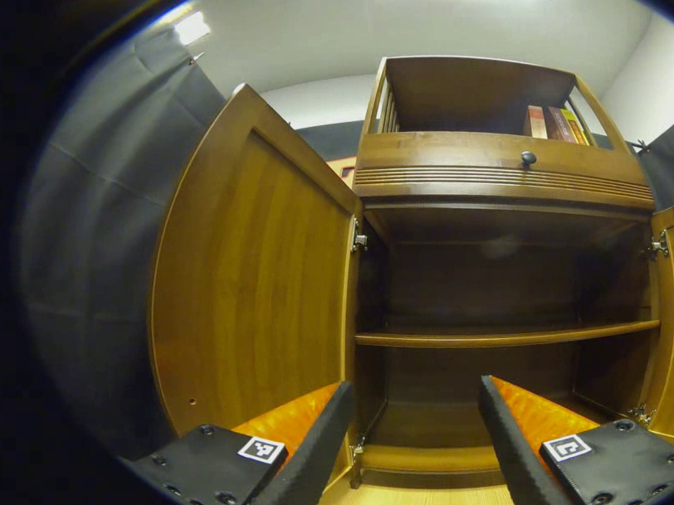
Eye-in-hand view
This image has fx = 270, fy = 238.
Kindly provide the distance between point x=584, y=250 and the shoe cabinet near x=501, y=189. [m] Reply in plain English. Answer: distance from point x=584, y=250 to the shoe cabinet near x=501, y=189 is roughly 0.409 meters
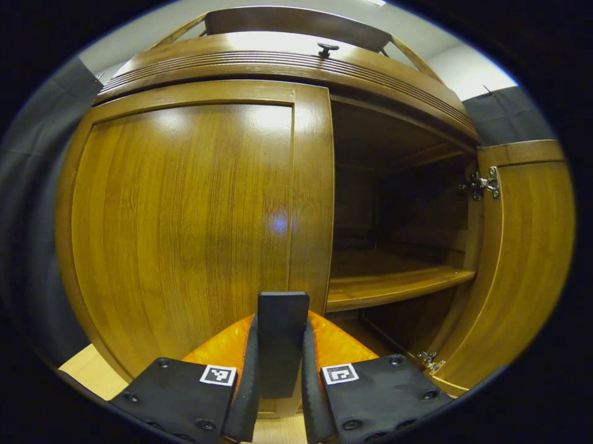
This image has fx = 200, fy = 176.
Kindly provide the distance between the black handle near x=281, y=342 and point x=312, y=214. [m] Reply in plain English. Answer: distance from the black handle near x=281, y=342 to point x=312, y=214 is roughly 0.097 meters
